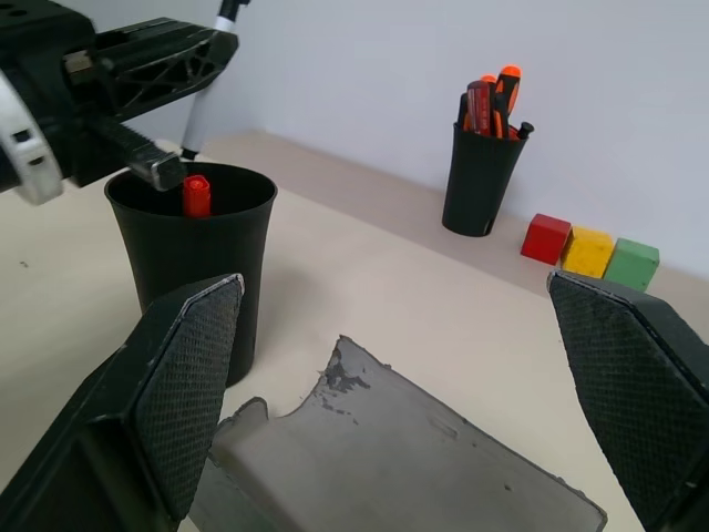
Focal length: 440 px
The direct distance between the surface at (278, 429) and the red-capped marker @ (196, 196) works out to 13cm.
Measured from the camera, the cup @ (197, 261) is 19cm away.
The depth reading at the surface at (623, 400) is 7cm.
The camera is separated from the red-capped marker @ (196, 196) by 17cm.
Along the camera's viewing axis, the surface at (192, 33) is 18cm out.
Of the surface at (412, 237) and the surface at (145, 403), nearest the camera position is the surface at (145, 403).
